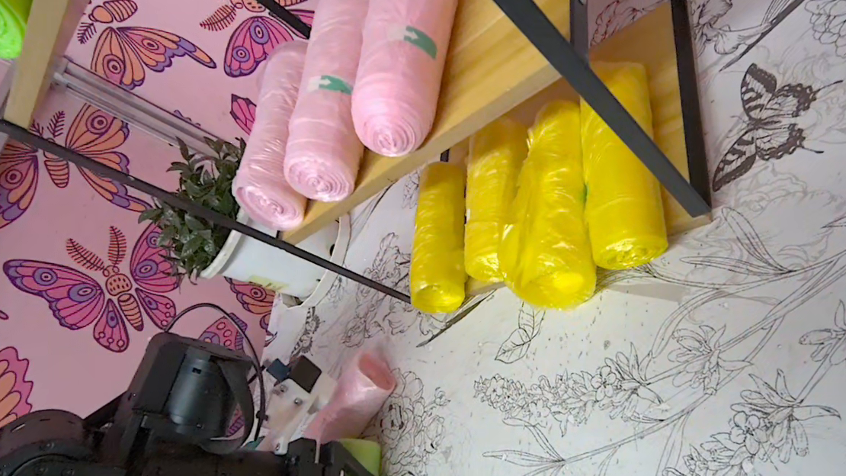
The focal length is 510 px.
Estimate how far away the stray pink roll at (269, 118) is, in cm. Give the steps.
Physical span ~ 12.7 cm
Edges: (268, 226), (270, 57)
Span in the image = sqrt((270 - 268)**2 + (226 - 57)**2) = 169 px
Depth = focal length * physical span / span in the image = 510 * 12.7 / 169 = 38.3 cm
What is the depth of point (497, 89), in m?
0.264
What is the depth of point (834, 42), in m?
0.333
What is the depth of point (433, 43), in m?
0.281
